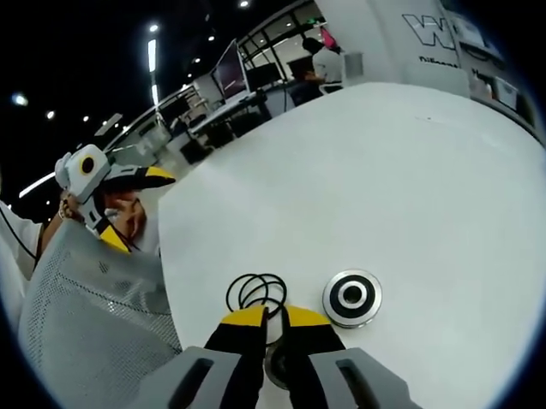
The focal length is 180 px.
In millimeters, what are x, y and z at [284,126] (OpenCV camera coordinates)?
(31, -222, 477)

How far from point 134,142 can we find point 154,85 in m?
1.680

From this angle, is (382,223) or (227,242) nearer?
(382,223)

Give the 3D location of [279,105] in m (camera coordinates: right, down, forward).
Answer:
(0.076, -1.144, 1.865)

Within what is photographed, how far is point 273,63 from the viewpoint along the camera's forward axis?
2.192m

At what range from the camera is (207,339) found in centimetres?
12.4

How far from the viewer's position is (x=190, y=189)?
39.8 centimetres

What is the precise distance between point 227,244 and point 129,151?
5.522 meters

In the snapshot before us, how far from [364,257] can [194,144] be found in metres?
3.907

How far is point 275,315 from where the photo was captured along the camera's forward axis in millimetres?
126

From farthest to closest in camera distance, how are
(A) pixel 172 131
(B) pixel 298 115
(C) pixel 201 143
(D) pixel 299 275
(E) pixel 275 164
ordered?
(C) pixel 201 143
(A) pixel 172 131
(B) pixel 298 115
(E) pixel 275 164
(D) pixel 299 275

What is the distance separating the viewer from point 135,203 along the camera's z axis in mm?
642

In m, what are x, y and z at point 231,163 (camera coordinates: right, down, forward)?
(-0.096, -0.094, 0.402)

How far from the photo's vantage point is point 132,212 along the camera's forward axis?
1.950 ft

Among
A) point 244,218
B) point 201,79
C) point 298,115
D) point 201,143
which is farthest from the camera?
point 201,79

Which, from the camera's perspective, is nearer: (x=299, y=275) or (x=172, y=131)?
(x=299, y=275)

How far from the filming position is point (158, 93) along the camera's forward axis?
350.7 cm

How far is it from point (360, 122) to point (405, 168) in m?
0.201

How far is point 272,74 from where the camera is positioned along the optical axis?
2.250 metres

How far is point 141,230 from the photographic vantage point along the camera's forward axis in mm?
604

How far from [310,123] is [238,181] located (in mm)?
250

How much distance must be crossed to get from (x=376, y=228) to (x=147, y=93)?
5.488 m
